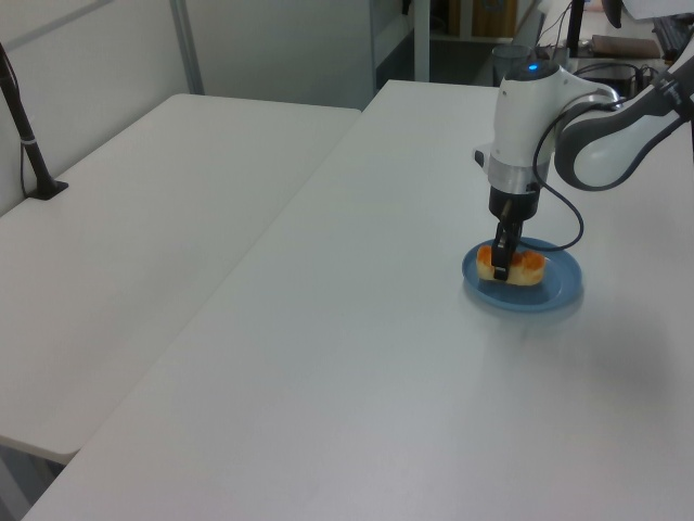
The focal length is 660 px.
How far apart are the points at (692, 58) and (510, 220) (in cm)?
33.4
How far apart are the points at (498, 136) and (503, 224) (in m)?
0.14
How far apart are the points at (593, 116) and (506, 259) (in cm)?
26.8
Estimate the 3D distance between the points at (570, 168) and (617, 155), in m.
0.06
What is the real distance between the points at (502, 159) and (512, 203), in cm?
7.6
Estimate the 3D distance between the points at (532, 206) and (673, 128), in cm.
24.0
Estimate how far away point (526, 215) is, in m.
1.01
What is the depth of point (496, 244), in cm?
101.6
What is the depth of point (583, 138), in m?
0.83
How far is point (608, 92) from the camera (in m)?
0.90
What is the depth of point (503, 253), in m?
1.02
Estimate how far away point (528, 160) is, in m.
0.94
